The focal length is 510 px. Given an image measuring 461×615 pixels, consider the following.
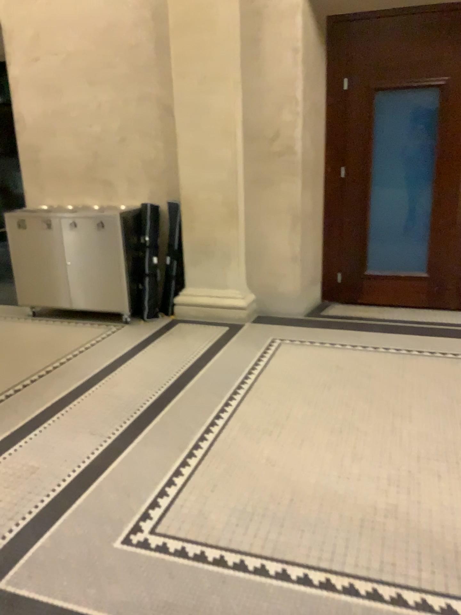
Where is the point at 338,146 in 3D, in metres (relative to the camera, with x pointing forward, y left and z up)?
(4.72, -1.00, 1.41)

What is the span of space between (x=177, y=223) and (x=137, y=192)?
22.6 inches

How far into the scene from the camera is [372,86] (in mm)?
4504

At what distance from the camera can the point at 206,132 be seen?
4.36 metres

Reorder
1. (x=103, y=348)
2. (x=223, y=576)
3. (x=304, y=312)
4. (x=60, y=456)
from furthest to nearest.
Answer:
(x=304, y=312) > (x=103, y=348) > (x=60, y=456) > (x=223, y=576)

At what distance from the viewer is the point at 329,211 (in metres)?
4.91

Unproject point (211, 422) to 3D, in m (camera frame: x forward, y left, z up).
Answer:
(2.92, 0.10, -0.69)

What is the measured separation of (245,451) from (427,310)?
284 centimetres

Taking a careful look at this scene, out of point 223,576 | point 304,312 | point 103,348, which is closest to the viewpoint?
point 223,576

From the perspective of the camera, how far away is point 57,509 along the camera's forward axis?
222 cm

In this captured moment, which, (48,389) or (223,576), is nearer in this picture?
(223,576)

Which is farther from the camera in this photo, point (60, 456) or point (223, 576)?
point (60, 456)

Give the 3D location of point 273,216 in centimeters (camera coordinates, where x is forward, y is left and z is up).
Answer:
(456, -39, 75)

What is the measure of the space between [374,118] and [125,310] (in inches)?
112

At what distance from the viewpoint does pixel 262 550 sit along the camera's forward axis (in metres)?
1.96

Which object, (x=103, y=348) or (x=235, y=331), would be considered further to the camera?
(x=235, y=331)

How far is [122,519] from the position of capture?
7.06ft

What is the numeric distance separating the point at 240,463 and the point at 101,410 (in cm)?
101

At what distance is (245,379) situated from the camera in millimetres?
3477

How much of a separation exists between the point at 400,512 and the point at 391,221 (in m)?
3.15

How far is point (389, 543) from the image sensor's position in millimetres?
1977

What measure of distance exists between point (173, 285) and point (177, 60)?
196cm

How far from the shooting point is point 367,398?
3129mm
